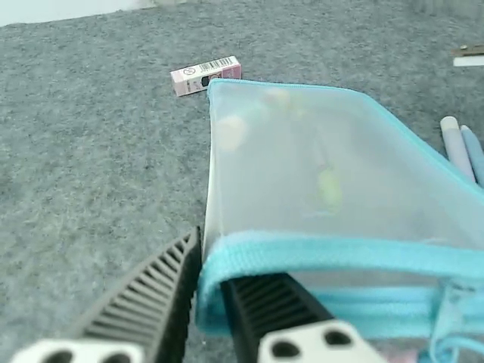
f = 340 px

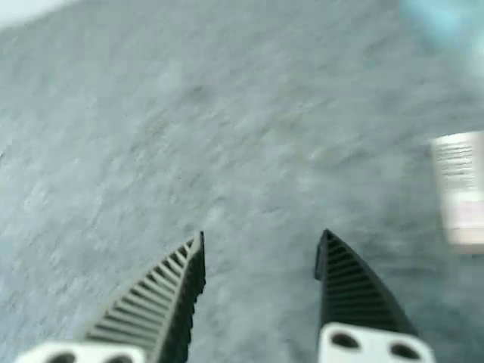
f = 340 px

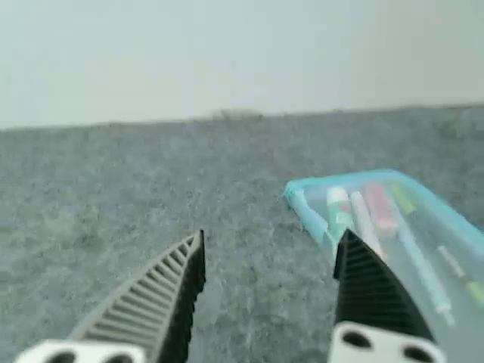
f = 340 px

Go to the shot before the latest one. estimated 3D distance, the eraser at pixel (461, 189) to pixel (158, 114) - 190 millimeters
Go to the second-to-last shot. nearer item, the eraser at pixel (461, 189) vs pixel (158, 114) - the eraser at pixel (461, 189)
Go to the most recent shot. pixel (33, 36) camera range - 384 millimeters
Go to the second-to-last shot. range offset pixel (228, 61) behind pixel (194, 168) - 33 millimeters
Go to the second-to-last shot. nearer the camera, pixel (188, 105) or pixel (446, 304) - pixel (446, 304)
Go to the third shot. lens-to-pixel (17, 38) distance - 382 millimeters
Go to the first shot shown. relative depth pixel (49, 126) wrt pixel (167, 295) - 151 millimeters
